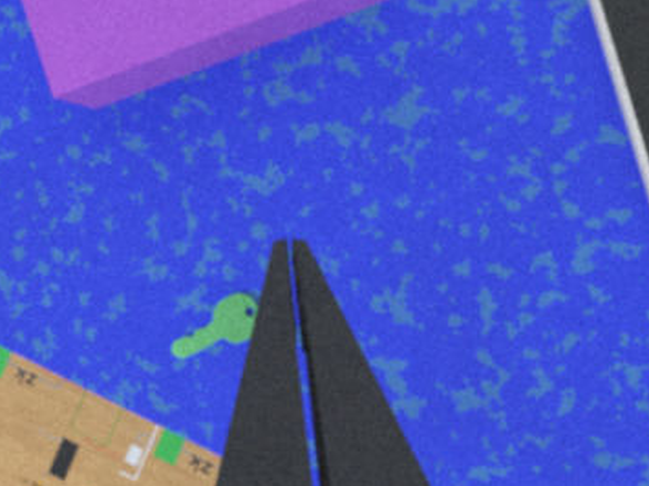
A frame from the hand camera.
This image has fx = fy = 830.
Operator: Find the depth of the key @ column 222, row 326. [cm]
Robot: approximately 34.5 cm
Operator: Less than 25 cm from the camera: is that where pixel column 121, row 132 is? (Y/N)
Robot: N
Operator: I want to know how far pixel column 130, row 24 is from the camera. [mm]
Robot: approximately 296 mm
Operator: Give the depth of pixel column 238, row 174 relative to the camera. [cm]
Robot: approximately 34.3 cm
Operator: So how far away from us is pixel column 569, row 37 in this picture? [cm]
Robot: approximately 33.1 cm
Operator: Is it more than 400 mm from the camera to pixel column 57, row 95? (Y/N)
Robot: N
